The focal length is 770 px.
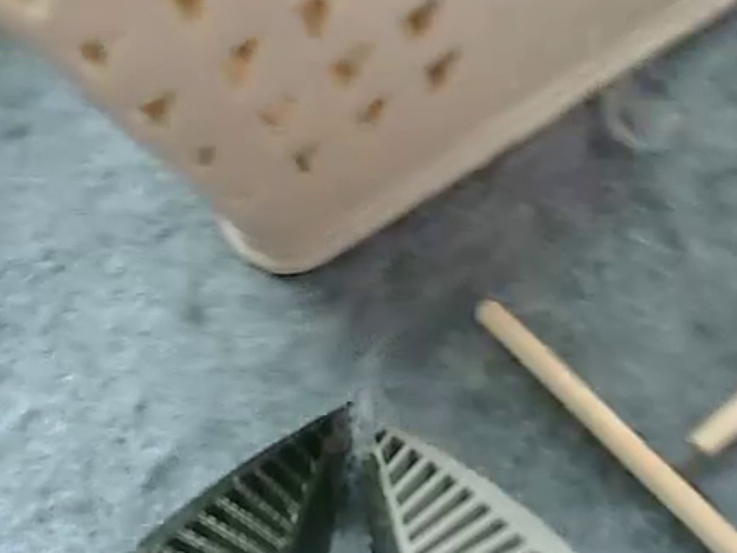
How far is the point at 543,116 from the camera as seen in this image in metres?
0.174

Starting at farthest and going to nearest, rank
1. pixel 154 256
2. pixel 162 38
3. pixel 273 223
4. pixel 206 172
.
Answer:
pixel 154 256 > pixel 273 223 > pixel 206 172 > pixel 162 38

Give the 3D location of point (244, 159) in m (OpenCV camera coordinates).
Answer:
(-0.023, -0.022, 0.145)

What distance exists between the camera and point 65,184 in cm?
21.5

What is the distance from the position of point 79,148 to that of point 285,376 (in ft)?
0.313

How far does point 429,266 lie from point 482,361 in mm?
26

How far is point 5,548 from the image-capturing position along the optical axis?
180 mm

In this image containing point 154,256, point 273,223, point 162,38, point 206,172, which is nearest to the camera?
point 162,38

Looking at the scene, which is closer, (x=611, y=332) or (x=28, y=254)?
(x=611, y=332)

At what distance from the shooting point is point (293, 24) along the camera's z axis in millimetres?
123

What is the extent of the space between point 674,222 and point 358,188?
67 millimetres

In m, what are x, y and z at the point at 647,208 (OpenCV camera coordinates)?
(0.059, -0.014, 0.163)

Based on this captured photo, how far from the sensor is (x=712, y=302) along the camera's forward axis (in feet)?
0.499

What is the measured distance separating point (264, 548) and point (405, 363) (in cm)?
7.3

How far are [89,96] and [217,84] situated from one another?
0.020 meters

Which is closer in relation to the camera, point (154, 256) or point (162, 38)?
point (162, 38)

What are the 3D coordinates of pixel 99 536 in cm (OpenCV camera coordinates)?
(-6.1, 5.9, 17.3)

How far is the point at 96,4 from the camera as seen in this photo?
105mm

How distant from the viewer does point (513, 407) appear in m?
0.156

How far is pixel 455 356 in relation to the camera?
164 mm

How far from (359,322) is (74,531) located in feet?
0.267

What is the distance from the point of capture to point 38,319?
0.201 meters
